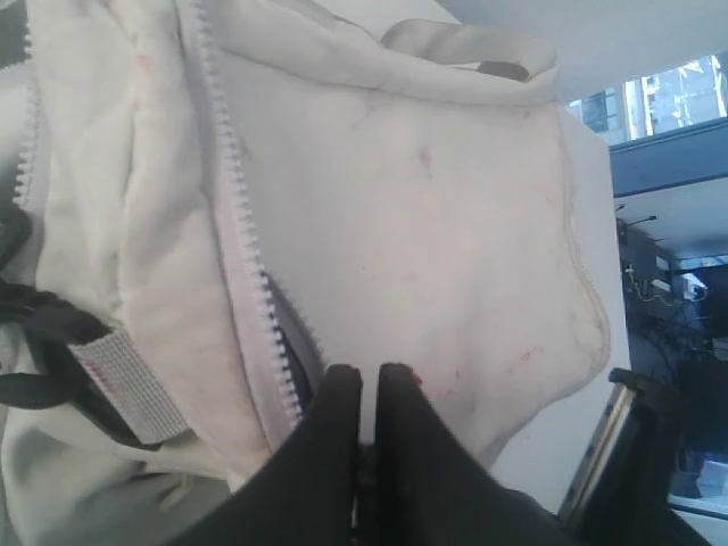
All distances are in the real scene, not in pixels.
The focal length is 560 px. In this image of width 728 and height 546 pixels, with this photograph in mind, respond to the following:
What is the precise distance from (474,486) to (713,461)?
13.043 feet

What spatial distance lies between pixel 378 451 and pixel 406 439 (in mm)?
17

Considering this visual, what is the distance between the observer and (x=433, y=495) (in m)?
0.070

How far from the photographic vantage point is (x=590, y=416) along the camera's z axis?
71.0 cm

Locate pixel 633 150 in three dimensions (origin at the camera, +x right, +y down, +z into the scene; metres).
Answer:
(1.358, -0.488, 2.833)

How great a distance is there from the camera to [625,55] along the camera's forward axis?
768mm

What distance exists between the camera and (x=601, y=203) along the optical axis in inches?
35.37

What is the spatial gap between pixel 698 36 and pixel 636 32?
9.3cm

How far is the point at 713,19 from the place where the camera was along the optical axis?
705 mm

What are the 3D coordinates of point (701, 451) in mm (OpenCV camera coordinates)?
(1989, 1192, 3317)

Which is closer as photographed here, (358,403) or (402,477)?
(402,477)

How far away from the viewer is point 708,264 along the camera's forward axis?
3770mm

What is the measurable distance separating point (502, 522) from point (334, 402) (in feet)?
0.122

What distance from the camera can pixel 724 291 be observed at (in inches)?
147.74

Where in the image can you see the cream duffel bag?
(432, 228)

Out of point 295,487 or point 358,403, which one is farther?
point 358,403

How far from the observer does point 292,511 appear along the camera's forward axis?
0.066 meters
